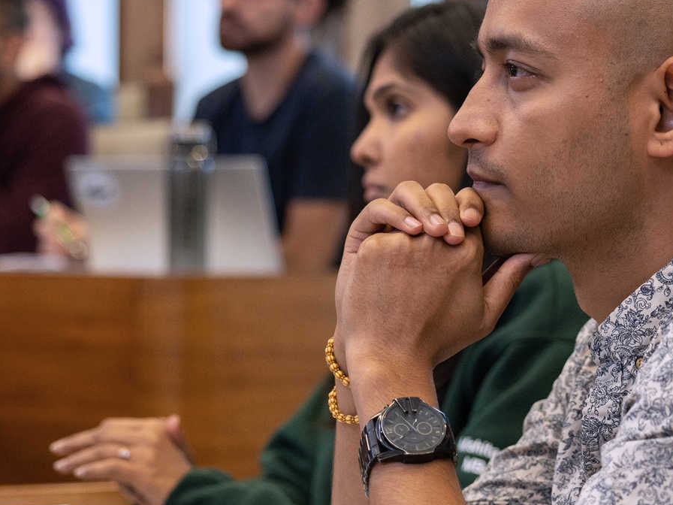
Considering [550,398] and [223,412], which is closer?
[550,398]

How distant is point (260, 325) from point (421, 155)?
98cm

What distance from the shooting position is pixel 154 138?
3.85m

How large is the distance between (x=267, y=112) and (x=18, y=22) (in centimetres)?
86

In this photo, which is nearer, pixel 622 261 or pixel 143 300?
pixel 622 261

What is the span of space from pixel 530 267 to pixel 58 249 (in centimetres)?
219

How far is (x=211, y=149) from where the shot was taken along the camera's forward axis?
134 inches

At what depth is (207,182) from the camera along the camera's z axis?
2.55 metres

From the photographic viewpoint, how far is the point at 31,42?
17.3 feet

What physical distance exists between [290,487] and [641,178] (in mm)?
806

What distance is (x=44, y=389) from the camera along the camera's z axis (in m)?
2.67

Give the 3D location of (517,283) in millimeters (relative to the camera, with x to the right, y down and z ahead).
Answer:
(114, 20, 970)

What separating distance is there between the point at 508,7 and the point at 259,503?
2.20ft

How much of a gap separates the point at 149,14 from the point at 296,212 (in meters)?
3.32

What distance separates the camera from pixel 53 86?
383 centimetres

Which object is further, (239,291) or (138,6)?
(138,6)

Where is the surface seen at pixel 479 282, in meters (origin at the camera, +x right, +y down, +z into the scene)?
(0.09, 0.02, 0.96)

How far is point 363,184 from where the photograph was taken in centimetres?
161

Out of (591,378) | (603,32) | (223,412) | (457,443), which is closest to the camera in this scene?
(603,32)

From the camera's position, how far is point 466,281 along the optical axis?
95cm

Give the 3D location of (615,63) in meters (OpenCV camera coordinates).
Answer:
(0.16, -0.11, 0.86)

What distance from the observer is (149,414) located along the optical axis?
8.14 ft

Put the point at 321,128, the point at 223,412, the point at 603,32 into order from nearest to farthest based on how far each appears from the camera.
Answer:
the point at 603,32 < the point at 223,412 < the point at 321,128
